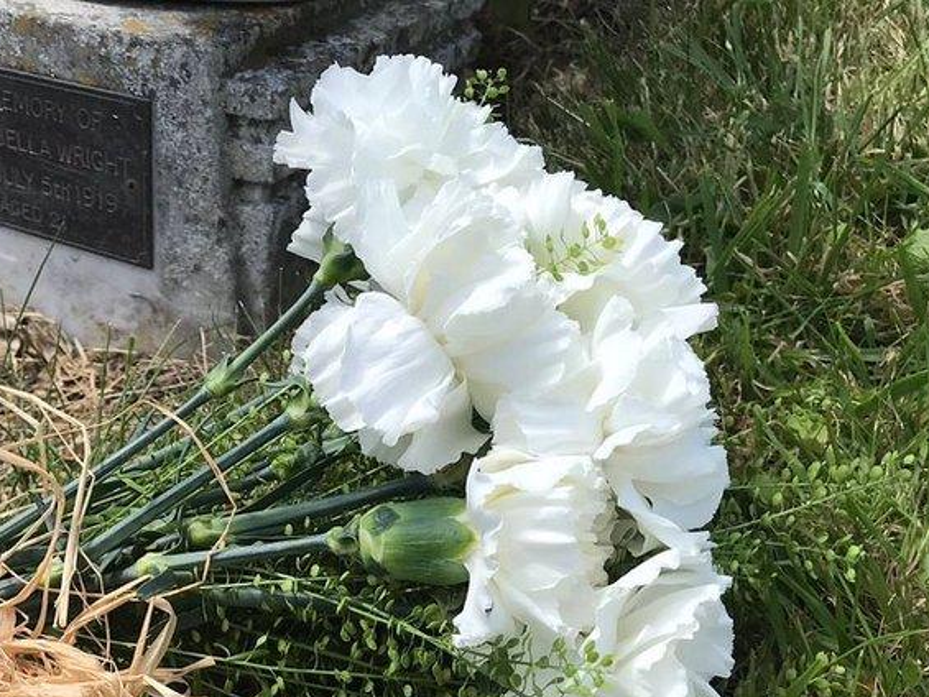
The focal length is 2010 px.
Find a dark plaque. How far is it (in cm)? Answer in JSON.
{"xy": [41, 155], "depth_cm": 82.0}
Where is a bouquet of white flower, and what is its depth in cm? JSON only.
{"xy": [553, 411], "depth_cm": 53.8}
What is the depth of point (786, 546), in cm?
63.8
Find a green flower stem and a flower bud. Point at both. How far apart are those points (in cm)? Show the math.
Green flower stem: pixel (142, 441), depth: about 62.2 cm
Flower bud: pixel (418, 541), depth: about 54.8 cm
Gap across the image: about 8.2 cm
Depth gap = 62.2 - 54.8 = 7.4 cm
Total distance = sqrt(gap across the image^2 + depth gap^2) = sqrt(8.2^2 + 7.4^2) = 11.0 cm
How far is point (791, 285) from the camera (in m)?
0.761
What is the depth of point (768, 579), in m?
0.633
